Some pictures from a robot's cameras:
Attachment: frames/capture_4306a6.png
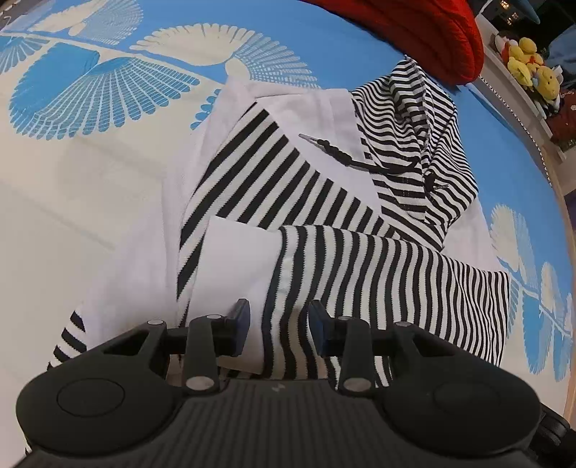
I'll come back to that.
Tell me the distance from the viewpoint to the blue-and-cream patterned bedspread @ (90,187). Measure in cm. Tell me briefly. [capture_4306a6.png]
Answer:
The blue-and-cream patterned bedspread @ (90,187) sits about 18.1 cm away.
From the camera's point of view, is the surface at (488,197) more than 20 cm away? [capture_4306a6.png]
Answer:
Yes.
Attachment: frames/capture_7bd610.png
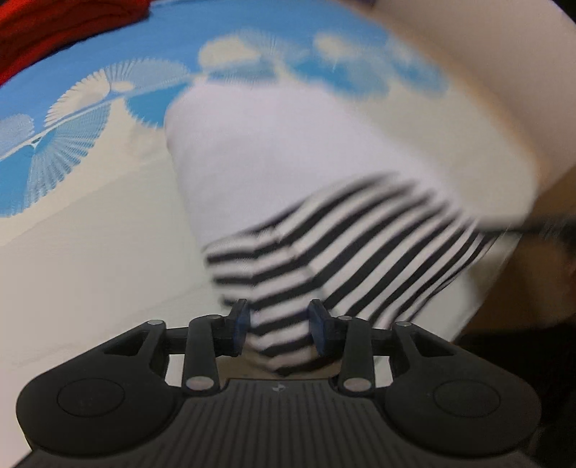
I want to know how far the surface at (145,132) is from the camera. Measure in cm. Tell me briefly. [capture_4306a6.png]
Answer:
Maybe 21.1 cm.
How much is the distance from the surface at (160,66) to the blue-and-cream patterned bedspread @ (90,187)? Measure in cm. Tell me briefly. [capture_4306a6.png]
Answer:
Close to 17.1 cm.
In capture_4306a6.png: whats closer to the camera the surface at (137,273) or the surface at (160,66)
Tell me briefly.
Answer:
The surface at (137,273) is the nearer one.
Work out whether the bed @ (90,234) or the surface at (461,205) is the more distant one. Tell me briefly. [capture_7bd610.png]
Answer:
I think the surface at (461,205).
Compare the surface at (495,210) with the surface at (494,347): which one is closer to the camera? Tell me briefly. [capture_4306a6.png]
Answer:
I'd say the surface at (494,347).
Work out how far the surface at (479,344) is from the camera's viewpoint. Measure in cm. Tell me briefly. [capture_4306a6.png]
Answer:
That's 24.0 cm.
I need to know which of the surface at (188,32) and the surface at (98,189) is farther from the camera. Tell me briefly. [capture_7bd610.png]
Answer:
The surface at (188,32) is the farther one.
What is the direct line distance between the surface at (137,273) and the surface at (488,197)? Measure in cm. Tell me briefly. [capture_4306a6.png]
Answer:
Looks like 54.6 cm.
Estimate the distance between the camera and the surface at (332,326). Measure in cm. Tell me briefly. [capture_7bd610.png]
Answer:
It's roughly 10.2 cm from the lens.
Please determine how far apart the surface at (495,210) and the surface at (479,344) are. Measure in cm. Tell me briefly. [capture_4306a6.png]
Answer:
My estimate is 28.4 cm.
